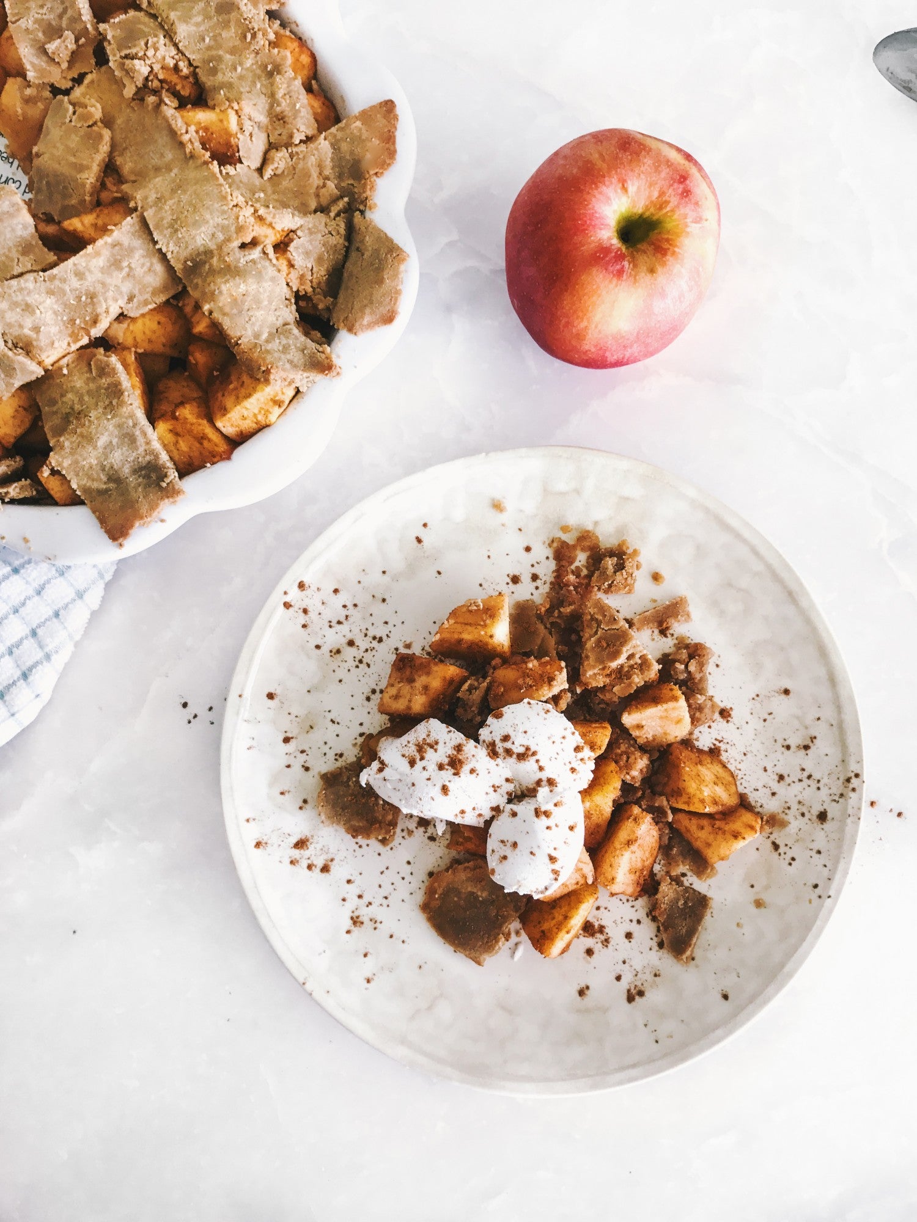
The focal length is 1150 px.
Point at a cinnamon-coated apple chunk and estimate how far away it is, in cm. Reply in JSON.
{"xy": [187, 425], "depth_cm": 33.8}
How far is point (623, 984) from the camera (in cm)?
42.2
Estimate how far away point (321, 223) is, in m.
0.336
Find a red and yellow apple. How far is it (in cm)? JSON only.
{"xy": [611, 247], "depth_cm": 37.5}
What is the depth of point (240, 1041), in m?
0.437
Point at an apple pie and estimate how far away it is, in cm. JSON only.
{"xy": [552, 762], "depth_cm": 39.7}
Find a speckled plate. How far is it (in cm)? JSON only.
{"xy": [384, 888], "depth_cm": 42.0}
